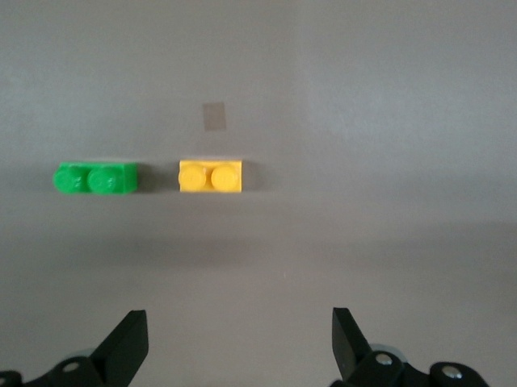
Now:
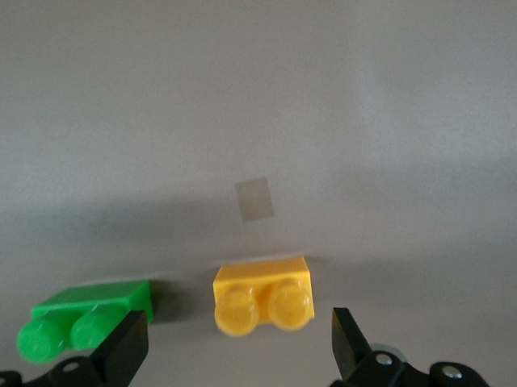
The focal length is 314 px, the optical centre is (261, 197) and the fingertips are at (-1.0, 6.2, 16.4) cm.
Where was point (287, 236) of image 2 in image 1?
[233, 145]
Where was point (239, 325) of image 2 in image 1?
[193, 183]
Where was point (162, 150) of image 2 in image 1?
[154, 74]
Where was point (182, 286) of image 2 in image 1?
[158, 169]
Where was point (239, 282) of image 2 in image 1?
[197, 163]
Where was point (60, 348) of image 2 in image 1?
[79, 186]
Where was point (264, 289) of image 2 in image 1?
[211, 168]
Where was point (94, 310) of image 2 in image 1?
[101, 168]
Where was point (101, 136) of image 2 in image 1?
[112, 57]
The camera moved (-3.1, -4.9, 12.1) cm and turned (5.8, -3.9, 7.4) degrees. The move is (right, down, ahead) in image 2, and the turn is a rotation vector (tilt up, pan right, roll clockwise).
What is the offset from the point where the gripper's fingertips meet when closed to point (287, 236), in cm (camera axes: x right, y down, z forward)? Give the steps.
Same point in image 1: (233, 145)
Lens distortion: small
Corrected for the turn = (233, 145) rotated by (-5.8, 3.9, -7.4) degrees = (250, 180)
Parallax in y = 180 - 236 = -56 px
Pixels from centre = 180 - 197 = -17 px
Depth = (focal length · move down - pixels from centre · move ahead) / parallax = (314 · (-4.9) - (-17) · 12.1) / (-56) = (-1538.6 - (-205.7)) / (-56) = -1332.9 / (-56) = 23.8 cm
Right of the camera = (x - centre x) · depth / focal length = (287 - 261) · 23.8 / 314 = 2.0 cm
Down from the camera = (y - centre y) · depth / focal length = (236 - 197) · 23.8 / 314 = 3.0 cm
From the fingertips = (right, down, depth) - fingertips = (2.0, 3.0, 23.8) - (-1.0, 6.2, 16.4) = (3.0, -3.2, 7.4) cm
Would closing now pinch that exact spot? no
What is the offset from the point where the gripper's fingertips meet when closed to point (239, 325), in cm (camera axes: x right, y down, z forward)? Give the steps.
Same point in image 1: (193, 183)
Lens distortion: small
Corrected for the turn = (193, 183) rotated by (-5.8, 3.9, -7.4) degrees = (216, 222)
Parallax in y = 222 - 325 = -103 px
Pixels from centre = 222 - 197 = 25 px
Depth = (focal length · move down - pixels from centre · move ahead) / parallax = (314 · (-4.9) - 25 · 12.1) / (-103) = (-1538.6 - 302.5) / (-103) = -1841.1 / (-103) = 17.9 cm
Right of the camera = (x - centre x) · depth / focal length = (239 - 261) · 17.9 / 314 = -1.3 cm
Down from the camera = (y - centre y) · depth / focal length = (325 - 197) · 17.9 / 314 = 7.3 cm
From the fingertips = (right, down, depth) - fingertips = (-1.3, 7.3, 17.9) - (-1.0, 6.2, 16.4) = (-0.3, 1.1, 1.5) cm
Would closing now pinch that exact spot? maybe
